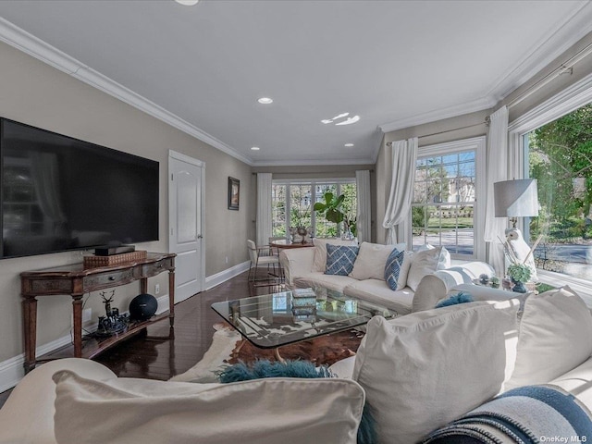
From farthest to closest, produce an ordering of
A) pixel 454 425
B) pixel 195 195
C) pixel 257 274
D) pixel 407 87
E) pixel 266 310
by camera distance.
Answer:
pixel 257 274 → pixel 195 195 → pixel 407 87 → pixel 266 310 → pixel 454 425

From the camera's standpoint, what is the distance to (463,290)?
1.72m

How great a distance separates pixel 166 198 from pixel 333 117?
250 cm

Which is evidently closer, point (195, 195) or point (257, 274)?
point (195, 195)

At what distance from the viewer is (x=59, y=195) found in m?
2.57

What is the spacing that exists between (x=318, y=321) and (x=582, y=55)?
8.64ft

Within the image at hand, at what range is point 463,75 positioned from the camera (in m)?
3.04

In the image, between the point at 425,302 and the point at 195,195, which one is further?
the point at 195,195

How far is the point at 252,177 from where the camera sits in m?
7.61

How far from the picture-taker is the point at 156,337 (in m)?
3.22

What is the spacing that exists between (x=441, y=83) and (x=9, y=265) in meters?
4.08

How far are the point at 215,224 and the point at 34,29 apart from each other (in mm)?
3690

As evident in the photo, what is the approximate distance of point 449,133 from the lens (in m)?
4.04

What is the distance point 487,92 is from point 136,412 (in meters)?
4.10

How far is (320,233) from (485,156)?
4.35m

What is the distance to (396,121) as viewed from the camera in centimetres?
446

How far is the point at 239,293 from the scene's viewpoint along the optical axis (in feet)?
16.5

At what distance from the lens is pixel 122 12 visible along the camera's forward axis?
2090mm

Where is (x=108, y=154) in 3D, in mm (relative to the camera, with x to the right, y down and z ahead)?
(-1838, -658, 3088)

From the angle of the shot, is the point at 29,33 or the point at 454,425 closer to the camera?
the point at 454,425

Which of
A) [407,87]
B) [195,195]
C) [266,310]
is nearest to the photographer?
[266,310]

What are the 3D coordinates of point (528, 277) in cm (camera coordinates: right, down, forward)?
(181, 44, 245)

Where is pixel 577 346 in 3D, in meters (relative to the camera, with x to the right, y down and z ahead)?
(0.94, 0.41, 1.05)
